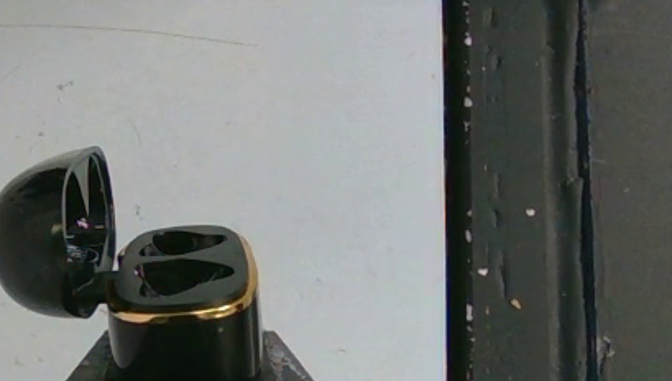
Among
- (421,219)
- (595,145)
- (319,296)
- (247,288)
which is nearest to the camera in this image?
(247,288)

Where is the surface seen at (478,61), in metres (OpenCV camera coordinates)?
(0.068, -0.063, 0.375)

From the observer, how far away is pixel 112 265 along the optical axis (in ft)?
0.357

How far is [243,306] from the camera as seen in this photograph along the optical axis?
0.095 metres

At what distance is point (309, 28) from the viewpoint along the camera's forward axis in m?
0.360

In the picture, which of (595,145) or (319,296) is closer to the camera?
(319,296)

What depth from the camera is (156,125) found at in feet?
1.074

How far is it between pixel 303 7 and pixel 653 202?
0.195 metres

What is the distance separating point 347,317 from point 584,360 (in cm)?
11.2

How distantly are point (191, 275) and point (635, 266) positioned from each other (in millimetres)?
309

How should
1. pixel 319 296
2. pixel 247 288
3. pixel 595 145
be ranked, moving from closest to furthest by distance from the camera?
pixel 247 288
pixel 319 296
pixel 595 145

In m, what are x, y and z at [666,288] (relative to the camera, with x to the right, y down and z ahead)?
(0.154, 0.048, 0.366)

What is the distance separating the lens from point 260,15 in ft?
1.164

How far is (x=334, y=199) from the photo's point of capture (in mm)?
340

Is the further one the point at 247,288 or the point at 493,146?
the point at 493,146

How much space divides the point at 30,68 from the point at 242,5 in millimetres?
107

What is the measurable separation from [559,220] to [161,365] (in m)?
0.298

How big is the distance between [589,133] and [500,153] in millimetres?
46

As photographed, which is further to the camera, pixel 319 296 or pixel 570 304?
pixel 570 304

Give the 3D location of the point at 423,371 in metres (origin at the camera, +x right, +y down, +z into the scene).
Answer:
(0.039, 0.084, 0.330)

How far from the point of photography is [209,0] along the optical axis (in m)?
0.350

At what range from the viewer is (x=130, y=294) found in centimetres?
9.5

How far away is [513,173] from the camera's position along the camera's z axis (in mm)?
364
